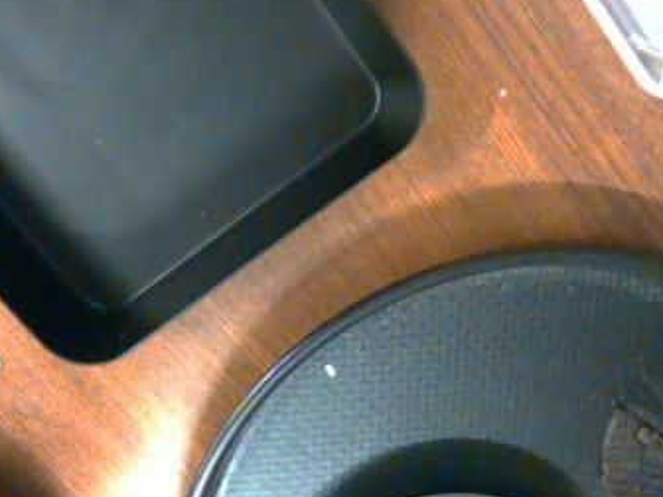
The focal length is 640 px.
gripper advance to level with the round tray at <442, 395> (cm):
18.2
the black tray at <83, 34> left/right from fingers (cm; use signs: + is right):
-9.3
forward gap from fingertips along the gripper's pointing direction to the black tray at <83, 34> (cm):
21.4
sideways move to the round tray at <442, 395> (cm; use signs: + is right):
7.4
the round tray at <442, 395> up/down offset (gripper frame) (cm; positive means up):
-15.3
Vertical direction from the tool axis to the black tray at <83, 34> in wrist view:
up
